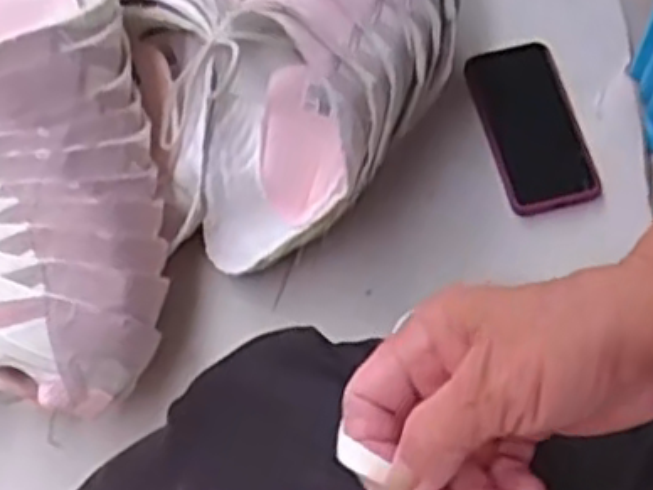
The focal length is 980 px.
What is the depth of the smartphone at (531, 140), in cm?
90.4
